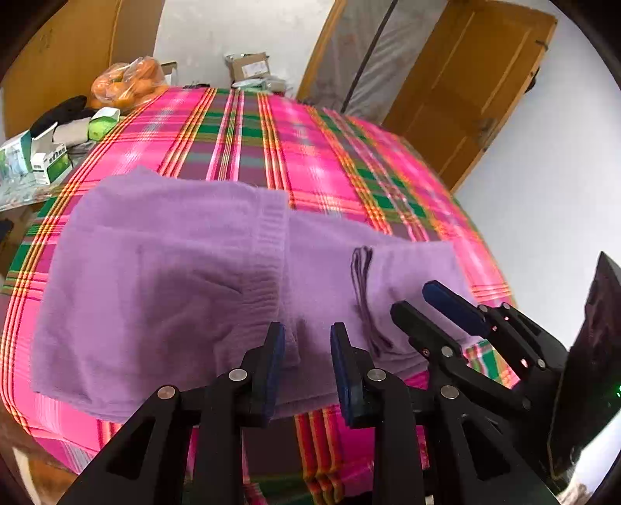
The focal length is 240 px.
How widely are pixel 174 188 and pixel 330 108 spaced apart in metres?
1.85

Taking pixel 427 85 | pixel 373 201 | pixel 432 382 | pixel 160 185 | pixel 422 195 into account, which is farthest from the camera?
pixel 427 85

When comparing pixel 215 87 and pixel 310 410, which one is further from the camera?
pixel 215 87

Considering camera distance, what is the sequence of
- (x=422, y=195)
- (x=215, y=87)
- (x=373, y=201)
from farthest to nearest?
1. (x=215, y=87)
2. (x=422, y=195)
3. (x=373, y=201)

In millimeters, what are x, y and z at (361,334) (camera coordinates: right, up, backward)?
(43, -56, -190)

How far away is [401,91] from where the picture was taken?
1.45 m

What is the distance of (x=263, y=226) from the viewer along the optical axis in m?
0.18

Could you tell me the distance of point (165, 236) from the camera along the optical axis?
6.39 inches

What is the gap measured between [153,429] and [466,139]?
146.8cm

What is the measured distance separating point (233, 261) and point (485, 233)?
4.749ft

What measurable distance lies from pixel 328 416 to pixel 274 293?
3.83 inches

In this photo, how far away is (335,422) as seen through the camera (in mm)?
146

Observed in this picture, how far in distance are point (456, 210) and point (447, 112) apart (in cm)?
112.4

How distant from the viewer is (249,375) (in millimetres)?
78

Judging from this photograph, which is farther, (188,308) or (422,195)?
(422,195)

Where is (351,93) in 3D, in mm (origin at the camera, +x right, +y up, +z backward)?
(328, 1354, -1494)

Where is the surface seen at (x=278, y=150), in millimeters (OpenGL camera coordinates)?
(-48, 182, -341)

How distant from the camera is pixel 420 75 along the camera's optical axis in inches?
47.64

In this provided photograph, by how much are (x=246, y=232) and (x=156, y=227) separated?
0.08m

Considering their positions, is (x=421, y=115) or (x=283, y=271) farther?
(x=421, y=115)

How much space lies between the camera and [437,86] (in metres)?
1.08

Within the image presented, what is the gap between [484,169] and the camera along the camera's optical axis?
3.463 ft

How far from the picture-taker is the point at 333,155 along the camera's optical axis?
38.8 centimetres
